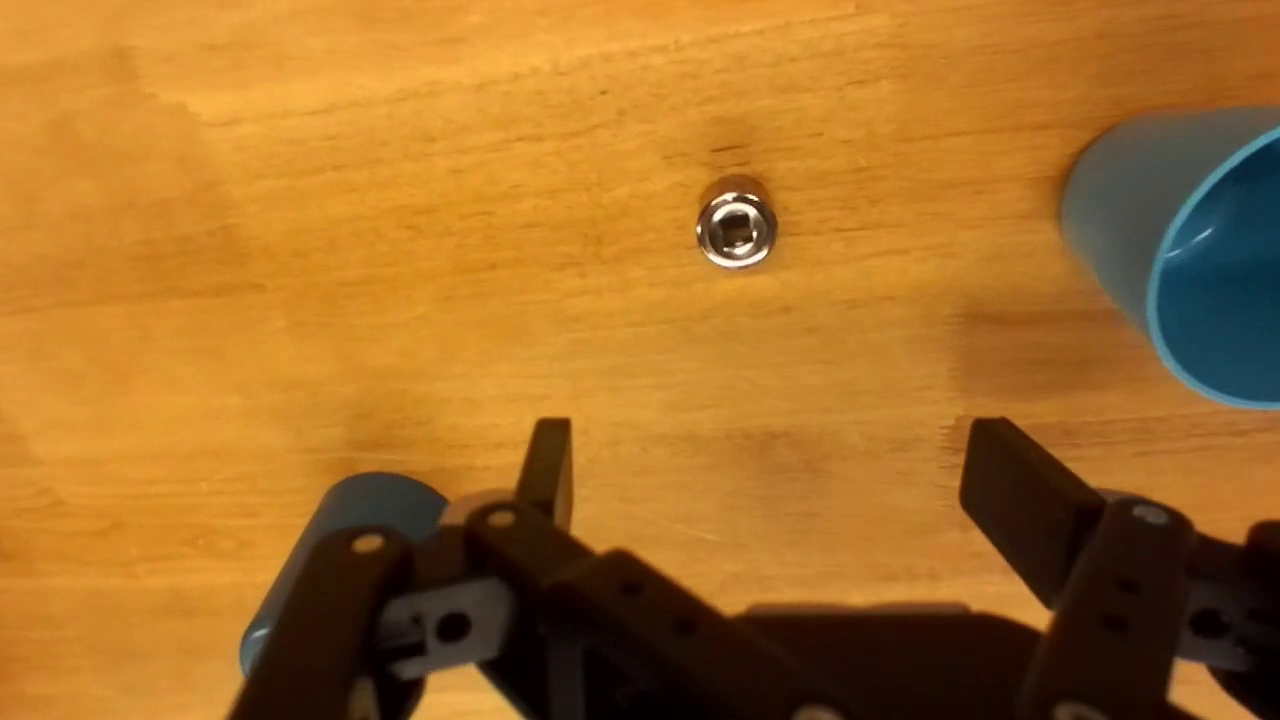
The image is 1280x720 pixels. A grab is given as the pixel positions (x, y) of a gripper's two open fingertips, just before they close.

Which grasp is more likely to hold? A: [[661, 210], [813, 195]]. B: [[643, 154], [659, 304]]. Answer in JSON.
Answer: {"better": "A", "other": "misses"}

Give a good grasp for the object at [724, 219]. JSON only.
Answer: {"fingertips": [[669, 219], [807, 217]]}

